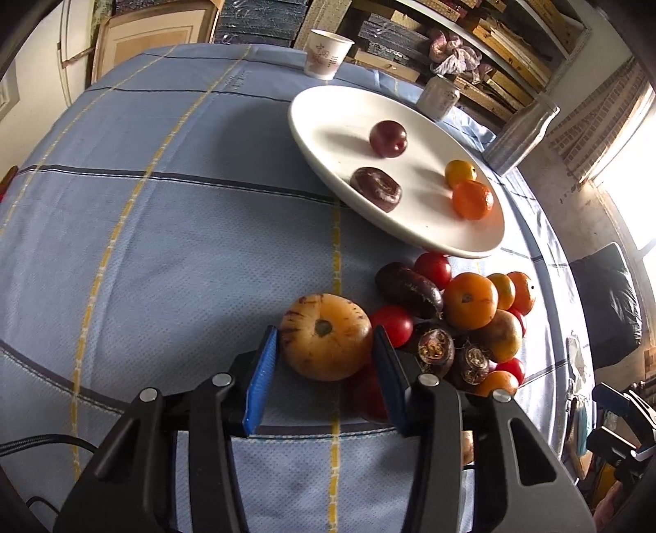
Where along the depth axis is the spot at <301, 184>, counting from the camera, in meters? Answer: 0.196
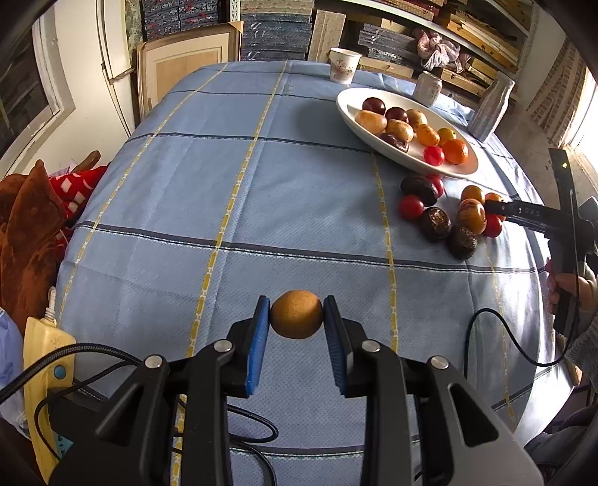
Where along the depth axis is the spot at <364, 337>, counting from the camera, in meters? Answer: 0.087
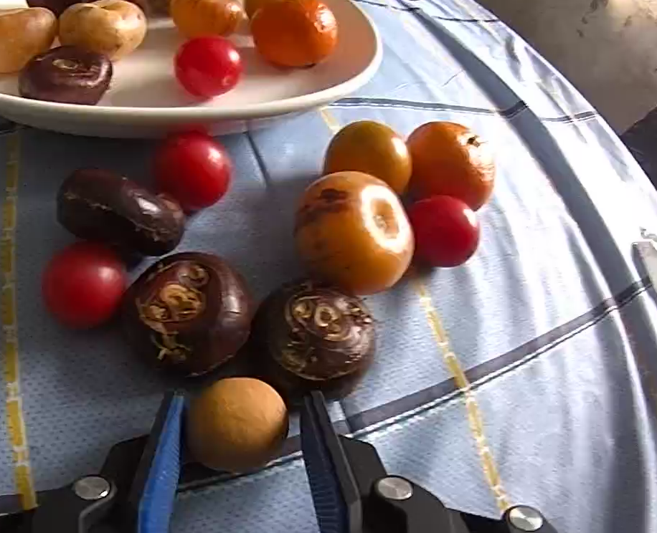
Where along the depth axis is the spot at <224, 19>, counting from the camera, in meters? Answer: 0.205
